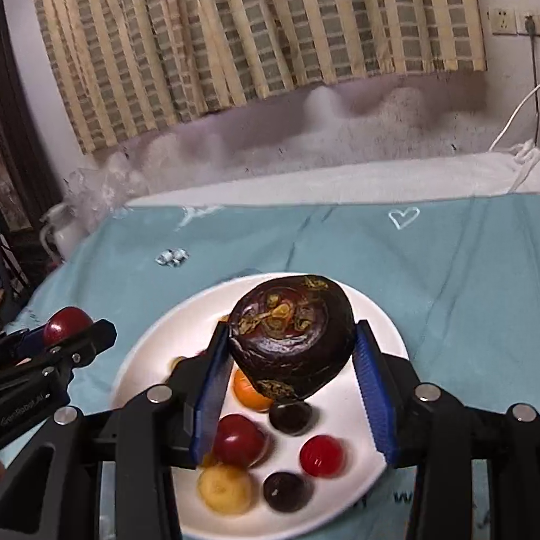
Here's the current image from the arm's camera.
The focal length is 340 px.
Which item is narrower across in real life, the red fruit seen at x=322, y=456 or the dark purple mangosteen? red fruit
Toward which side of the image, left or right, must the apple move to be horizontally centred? right
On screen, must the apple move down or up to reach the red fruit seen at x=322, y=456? down
